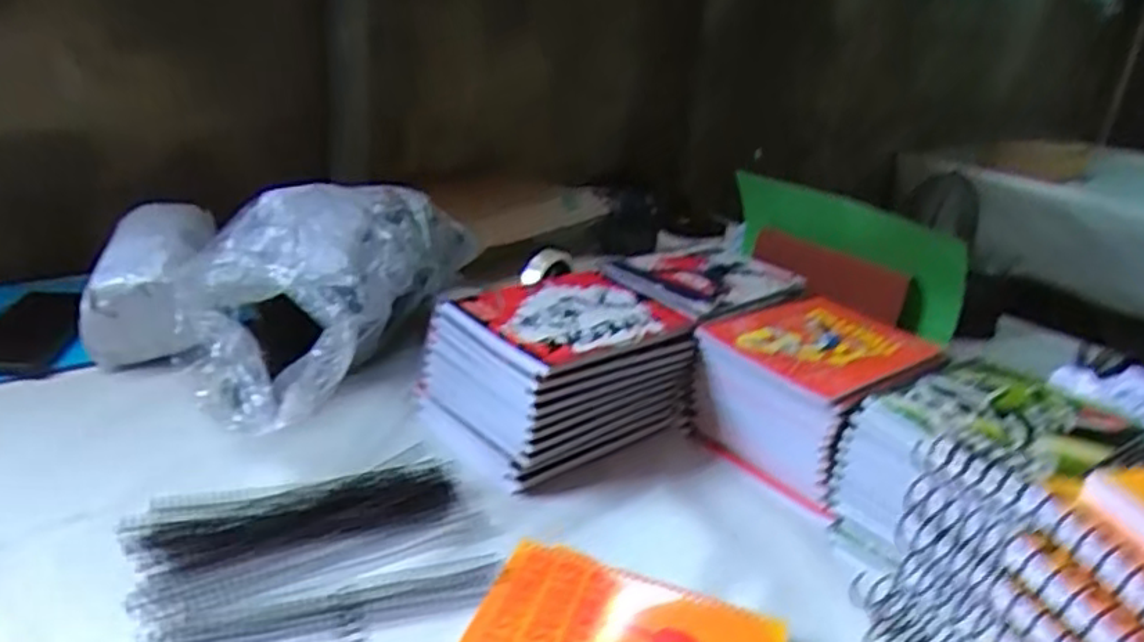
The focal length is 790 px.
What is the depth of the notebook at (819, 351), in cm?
75.2
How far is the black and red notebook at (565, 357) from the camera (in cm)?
74.4
